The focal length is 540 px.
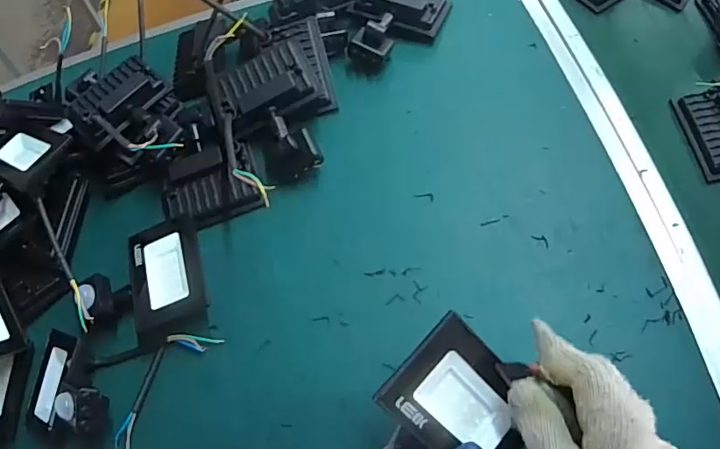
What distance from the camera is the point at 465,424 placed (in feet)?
1.109

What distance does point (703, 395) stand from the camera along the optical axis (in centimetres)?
37.0

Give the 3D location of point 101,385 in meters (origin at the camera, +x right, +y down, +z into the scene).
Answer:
(-0.252, 0.164, 0.467)

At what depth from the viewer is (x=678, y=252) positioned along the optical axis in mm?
433

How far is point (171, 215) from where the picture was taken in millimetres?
516

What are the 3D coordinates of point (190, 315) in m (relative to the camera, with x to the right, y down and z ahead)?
(-0.152, 0.085, 0.466)

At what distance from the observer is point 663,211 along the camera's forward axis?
0.454 metres

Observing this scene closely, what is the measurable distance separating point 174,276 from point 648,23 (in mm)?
611

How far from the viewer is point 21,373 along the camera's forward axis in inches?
19.18

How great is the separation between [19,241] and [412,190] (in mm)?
420

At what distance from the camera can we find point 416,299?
1.518 feet

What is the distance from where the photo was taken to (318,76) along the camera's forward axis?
0.540 m

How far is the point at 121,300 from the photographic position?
479 mm

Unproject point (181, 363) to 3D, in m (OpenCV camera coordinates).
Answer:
(-0.165, 0.132, 0.470)
